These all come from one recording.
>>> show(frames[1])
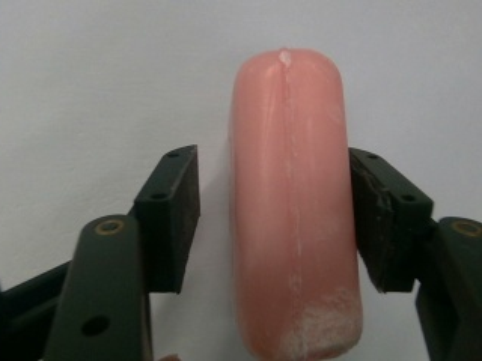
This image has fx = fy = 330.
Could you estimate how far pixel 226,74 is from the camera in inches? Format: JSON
{"answer_in": 5.4}
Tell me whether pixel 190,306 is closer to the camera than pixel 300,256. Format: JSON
{"answer": false}
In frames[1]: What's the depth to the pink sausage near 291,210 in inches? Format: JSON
{"answer_in": 2.7}
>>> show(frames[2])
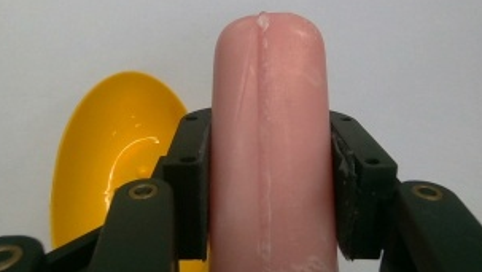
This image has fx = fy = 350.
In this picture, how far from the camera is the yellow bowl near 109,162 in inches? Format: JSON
{"answer_in": 7.5}
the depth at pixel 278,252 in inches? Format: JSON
{"answer_in": 3.1}
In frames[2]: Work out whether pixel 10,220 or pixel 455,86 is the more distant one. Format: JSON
{"answer": "pixel 455,86"}
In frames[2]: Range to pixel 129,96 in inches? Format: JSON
{"answer_in": 7.4}
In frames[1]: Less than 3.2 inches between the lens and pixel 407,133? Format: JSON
{"answer": false}
